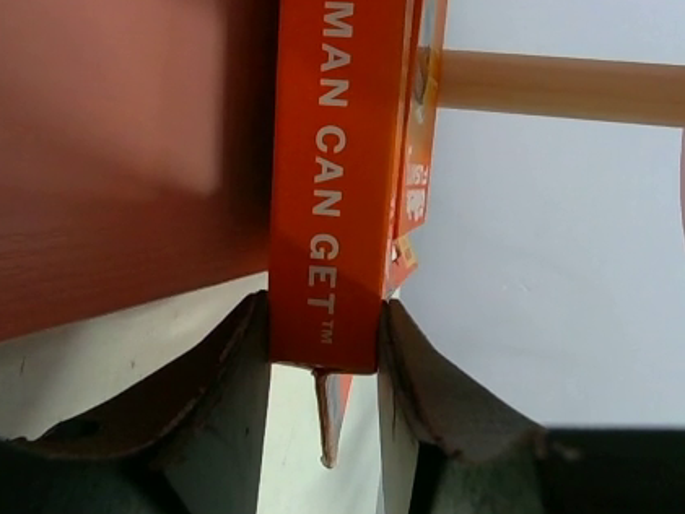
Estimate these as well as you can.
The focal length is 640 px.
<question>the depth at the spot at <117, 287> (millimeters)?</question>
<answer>109mm or so.</answer>
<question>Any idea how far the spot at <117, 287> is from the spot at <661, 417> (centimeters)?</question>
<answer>I get 73.7cm.</answer>
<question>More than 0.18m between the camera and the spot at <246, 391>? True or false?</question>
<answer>false</answer>
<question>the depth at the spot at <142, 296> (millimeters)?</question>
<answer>Its depth is about 117mm.</answer>
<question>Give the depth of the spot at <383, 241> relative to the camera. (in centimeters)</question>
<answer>13.3cm.</answer>
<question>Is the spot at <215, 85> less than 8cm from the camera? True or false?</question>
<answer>false</answer>
